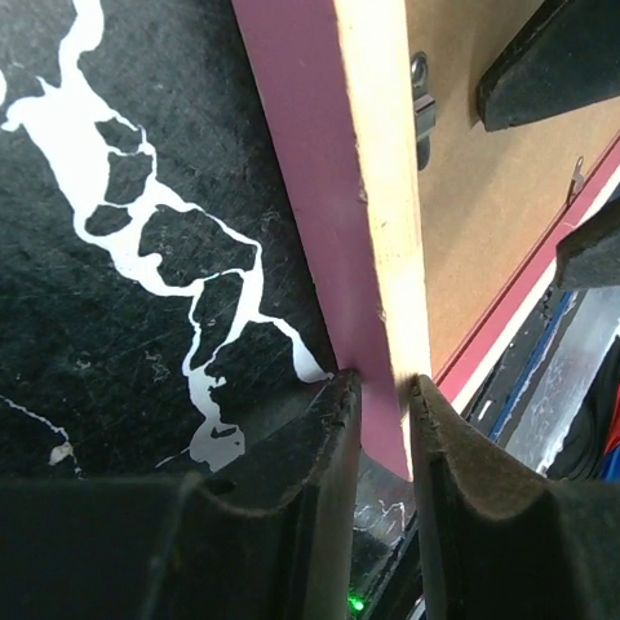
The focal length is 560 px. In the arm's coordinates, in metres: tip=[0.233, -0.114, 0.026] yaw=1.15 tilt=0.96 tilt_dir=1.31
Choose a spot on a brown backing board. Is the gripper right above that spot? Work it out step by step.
Brown backing board: at (497, 175)
Spot straight below the gripper: (381, 381)
Offset right in the image: about 0.062 m
Offset up in the image: about 0.032 m
Image right, in the arm's axes = (cos(yaw), sin(yaw)) = (cos(1.15), sin(1.15)) = (0.408, 0.913)
Image up, in the arm's axes = (-sin(yaw), cos(yaw)) = (-0.913, 0.408)
Move = offset right * image right + offset up * image up = 0.062 * (0.408, 0.913) + 0.032 * (-0.913, 0.408) = (-0.004, 0.070) m
Goal = tip + move = (0.233, -0.114) + (-0.004, 0.070) = (0.229, -0.044) m
Distance to move = sqrt((-0.004)^2 + 0.070^2) = 0.070 m
Lined up (within 0.02 m)? 0.070 >= 0.02, so no
